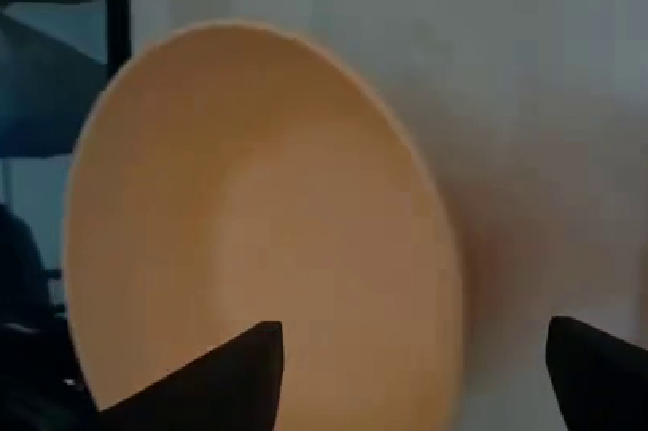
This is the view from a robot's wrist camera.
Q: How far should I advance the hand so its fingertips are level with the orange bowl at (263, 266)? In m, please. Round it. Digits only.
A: 0.11
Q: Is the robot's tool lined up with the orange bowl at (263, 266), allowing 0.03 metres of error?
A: No.
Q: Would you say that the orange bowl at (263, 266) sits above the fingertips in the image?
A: Yes.
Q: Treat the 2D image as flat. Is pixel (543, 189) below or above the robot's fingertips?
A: Above.
